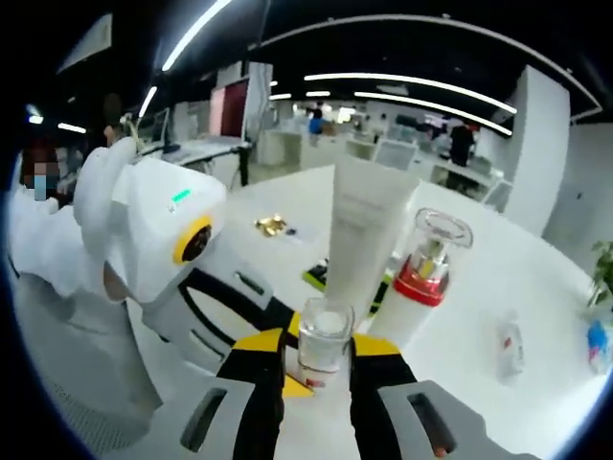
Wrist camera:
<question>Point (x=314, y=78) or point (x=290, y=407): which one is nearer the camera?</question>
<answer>Point (x=290, y=407).</answer>
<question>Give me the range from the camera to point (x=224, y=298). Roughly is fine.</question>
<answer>13 cm.</answer>
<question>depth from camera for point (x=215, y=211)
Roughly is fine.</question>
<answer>9 cm.</answer>
